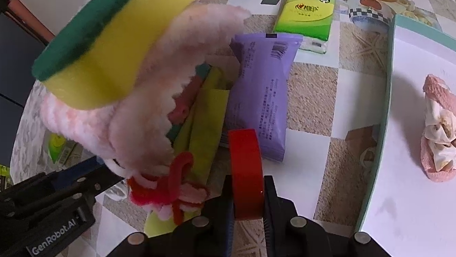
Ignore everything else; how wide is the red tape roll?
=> 15 millimeters
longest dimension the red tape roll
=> 49 millimeters
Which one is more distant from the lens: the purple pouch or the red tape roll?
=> the purple pouch
